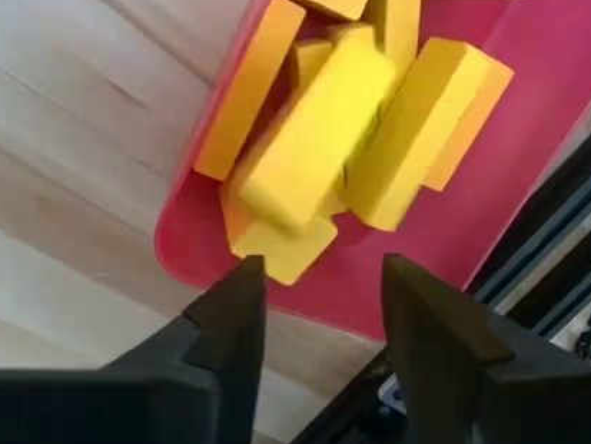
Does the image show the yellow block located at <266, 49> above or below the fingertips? The yellow block located at <266, 49> appears above the fingertips in the image.
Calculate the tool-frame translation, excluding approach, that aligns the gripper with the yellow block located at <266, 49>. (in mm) To center the yellow block located at <266, 49> on the tool axis, the gripper moves 14 millimetres left and 46 millimetres up.
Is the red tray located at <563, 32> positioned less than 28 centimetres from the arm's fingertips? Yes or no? Yes
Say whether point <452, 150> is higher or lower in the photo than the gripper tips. Point <452, 150> is higher in the photo.
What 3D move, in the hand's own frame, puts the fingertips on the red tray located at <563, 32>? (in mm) The TCP reaches the red tray located at <563, 32> after a tool-frame translation of 110 millimetres right, 52 millimetres up and 108 millimetres forward.
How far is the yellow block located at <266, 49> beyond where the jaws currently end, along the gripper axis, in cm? Only counting the approach direction, the yellow block located at <266, 49> is forward of the fingertip plane by 9.1 centimetres.
